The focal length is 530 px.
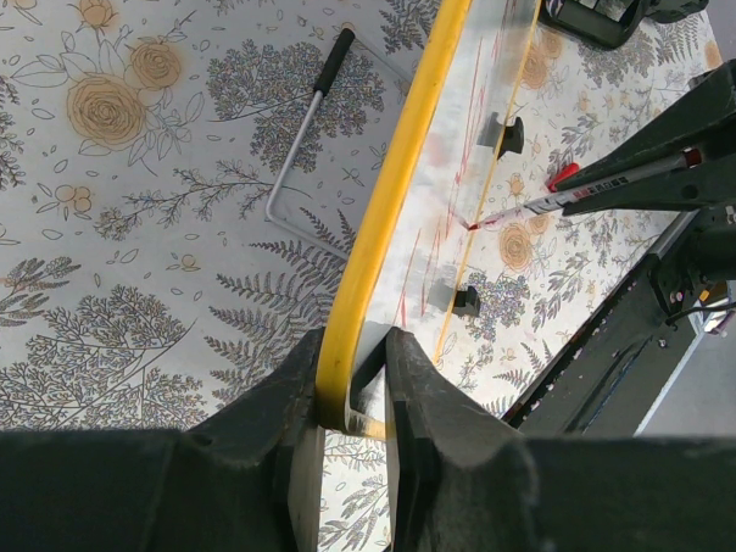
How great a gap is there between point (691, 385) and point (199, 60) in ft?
1.99

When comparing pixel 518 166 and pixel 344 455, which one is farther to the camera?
pixel 518 166

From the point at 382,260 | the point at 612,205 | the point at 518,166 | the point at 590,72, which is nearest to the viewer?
the point at 382,260

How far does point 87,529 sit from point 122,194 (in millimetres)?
291

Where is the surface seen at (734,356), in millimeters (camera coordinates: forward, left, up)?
(653, -462, -102)

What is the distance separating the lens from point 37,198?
267mm

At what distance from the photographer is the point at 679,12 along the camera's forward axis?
0.56 m

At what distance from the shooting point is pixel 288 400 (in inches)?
3.55

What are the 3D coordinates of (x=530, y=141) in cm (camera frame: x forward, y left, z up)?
(47.3, -14.7, 12.1)

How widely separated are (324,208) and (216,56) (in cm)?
11.6

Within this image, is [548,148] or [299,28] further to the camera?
[548,148]

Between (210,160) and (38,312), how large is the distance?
4.94 inches

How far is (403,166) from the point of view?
0.344ft

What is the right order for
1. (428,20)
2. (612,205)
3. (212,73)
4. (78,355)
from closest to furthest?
(78,355), (612,205), (212,73), (428,20)

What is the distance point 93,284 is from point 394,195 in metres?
0.23

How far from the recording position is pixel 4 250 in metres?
0.26

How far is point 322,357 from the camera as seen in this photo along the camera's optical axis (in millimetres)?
108

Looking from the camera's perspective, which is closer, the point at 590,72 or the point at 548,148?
the point at 548,148

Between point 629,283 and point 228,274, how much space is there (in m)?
0.42

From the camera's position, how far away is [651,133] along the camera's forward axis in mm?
262

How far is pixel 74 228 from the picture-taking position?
0.28 meters

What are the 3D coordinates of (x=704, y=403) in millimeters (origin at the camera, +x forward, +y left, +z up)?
(608, -396, -150)

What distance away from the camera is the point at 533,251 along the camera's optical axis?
46.6cm
